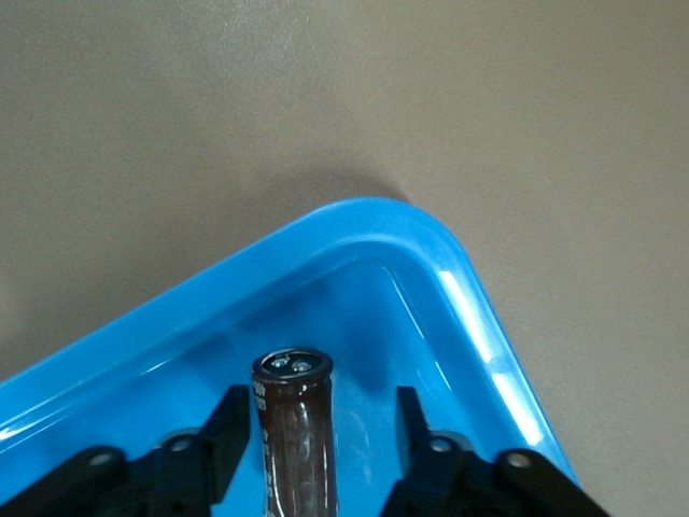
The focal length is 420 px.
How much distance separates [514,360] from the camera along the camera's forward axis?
0.136 m

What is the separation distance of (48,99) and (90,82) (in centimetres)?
1.6

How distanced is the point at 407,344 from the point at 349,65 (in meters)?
0.107

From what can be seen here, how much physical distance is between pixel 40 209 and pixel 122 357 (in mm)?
70

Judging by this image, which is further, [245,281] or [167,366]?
[167,366]

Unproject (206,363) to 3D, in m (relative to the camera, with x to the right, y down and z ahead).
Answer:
(-0.055, 0.039, 0.162)

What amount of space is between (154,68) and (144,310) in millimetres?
86

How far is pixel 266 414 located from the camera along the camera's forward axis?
136 millimetres

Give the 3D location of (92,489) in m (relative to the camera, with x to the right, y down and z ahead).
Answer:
(-0.060, 0.053, 0.097)

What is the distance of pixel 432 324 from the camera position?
154 mm

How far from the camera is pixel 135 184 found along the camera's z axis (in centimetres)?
15.4

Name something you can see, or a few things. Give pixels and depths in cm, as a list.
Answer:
- upright dark brown capacitor (295, 431): 13.6 cm

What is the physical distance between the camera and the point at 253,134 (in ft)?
0.499

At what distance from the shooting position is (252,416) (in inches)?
6.53

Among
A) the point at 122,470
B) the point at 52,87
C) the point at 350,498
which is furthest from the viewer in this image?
the point at 350,498

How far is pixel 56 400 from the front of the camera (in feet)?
0.439

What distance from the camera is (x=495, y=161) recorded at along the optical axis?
15.7 cm

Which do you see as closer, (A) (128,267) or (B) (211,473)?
(B) (211,473)
